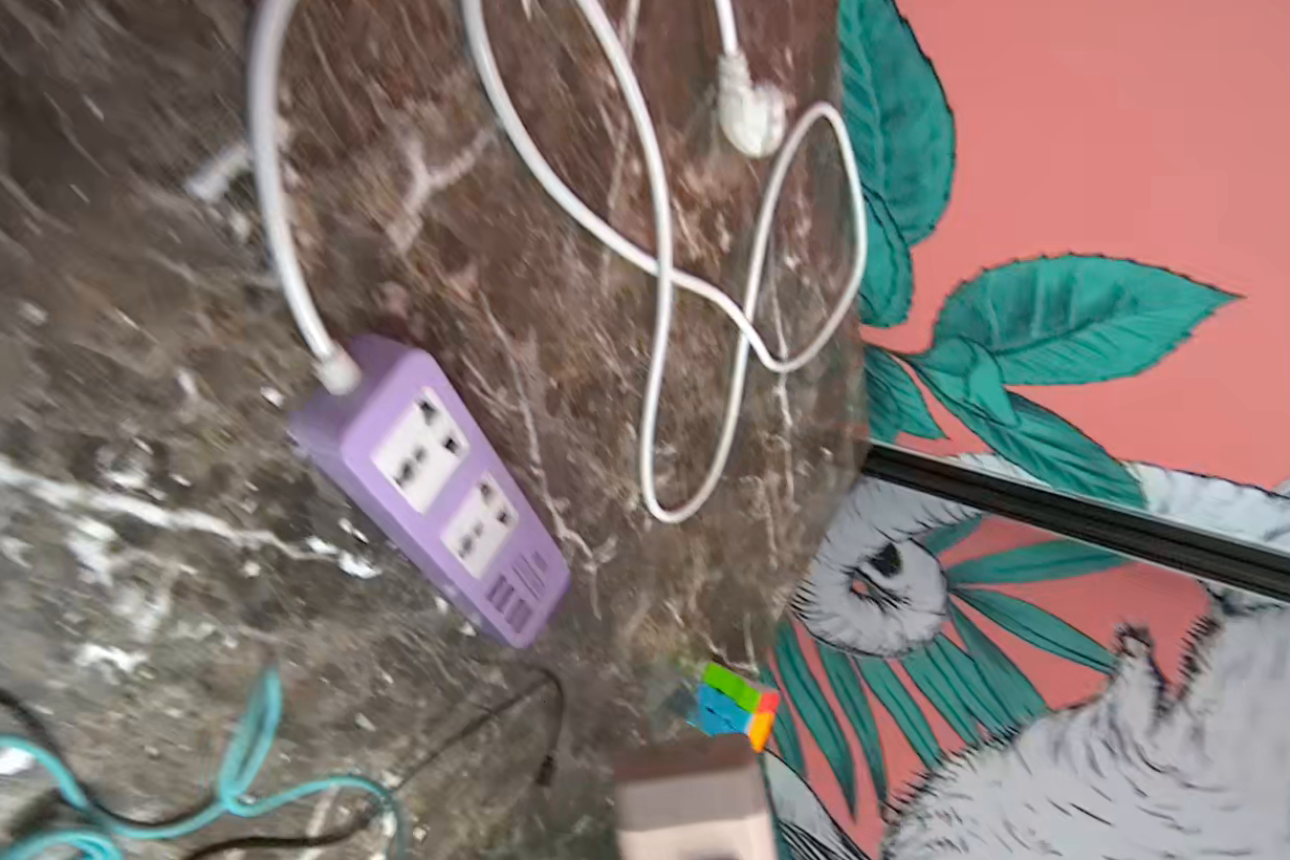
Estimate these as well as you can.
How wide does the hand have to open to take the purple power strip @ (395, 438), in meters? Digits only.
0.052
